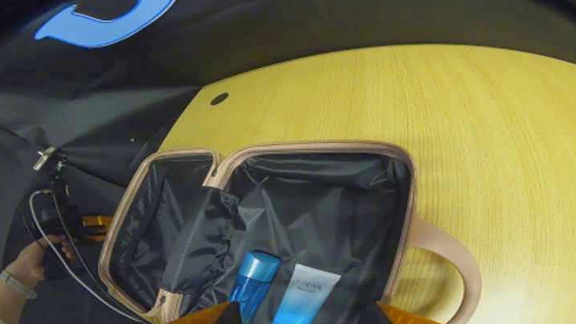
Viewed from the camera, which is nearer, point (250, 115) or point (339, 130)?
point (339, 130)

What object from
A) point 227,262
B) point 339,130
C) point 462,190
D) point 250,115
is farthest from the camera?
point 250,115

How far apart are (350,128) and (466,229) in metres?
0.229

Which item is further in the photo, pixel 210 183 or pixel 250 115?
pixel 250 115

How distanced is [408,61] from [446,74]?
0.285 feet

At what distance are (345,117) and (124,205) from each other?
1.465 feet

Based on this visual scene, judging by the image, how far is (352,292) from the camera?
8.30 inches

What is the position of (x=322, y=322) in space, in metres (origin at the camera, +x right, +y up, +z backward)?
(0.036, -0.187, -0.202)

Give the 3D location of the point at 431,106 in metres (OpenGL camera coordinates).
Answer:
(0.215, 0.117, -0.321)

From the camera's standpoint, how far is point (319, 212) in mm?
278

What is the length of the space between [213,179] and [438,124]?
1.064 feet

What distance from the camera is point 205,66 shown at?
57.2 cm

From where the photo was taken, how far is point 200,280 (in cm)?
26.2

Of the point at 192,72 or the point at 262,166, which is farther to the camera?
the point at 192,72

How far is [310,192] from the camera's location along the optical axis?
0.294m

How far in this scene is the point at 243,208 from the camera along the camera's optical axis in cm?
31.4

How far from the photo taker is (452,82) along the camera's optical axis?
0.322m

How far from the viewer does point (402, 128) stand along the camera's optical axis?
0.319 m

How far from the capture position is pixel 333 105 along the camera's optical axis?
409mm

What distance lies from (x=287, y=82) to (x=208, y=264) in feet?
1.445

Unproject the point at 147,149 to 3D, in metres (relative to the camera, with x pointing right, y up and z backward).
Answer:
(-0.405, 0.073, -0.629)

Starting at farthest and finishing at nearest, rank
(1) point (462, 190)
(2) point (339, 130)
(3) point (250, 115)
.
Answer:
(3) point (250, 115) → (2) point (339, 130) → (1) point (462, 190)

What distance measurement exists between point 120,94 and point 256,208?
1.743 feet
